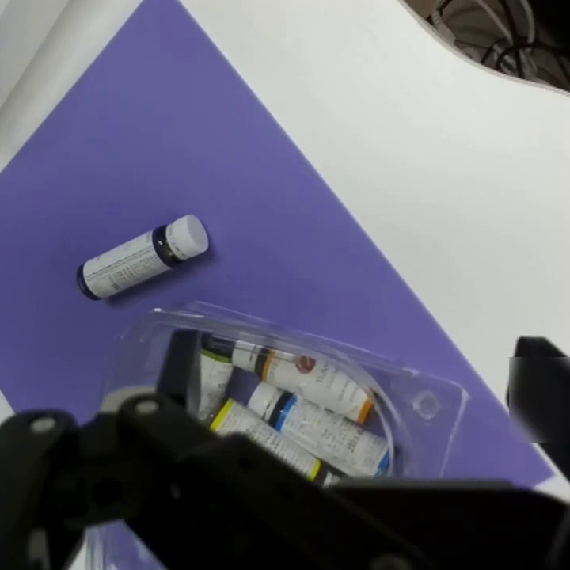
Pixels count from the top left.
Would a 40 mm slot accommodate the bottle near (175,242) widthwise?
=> yes
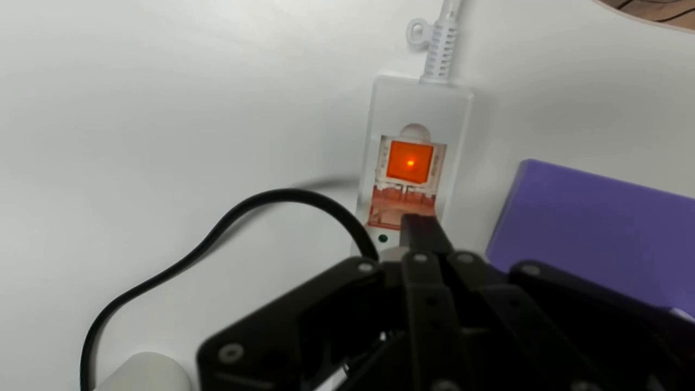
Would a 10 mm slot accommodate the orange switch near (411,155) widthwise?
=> no
